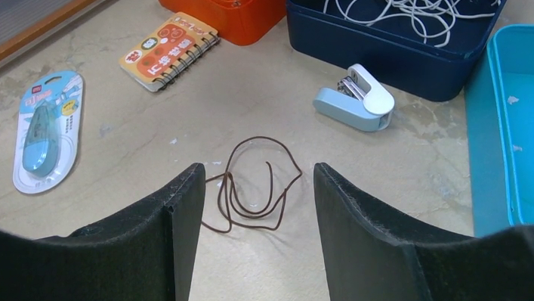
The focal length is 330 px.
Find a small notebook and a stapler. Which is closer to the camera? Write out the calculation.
Small notebook: pixel (174, 46), depth ≈ 38.6 cm
Stapler: pixel (359, 105), depth ≈ 28.6 cm
Depths: 28.6 < 38.6
Closer: stapler
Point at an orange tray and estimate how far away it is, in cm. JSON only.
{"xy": [243, 12], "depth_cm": 34.6}
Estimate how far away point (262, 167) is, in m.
0.297
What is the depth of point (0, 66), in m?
0.441
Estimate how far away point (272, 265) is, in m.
0.252
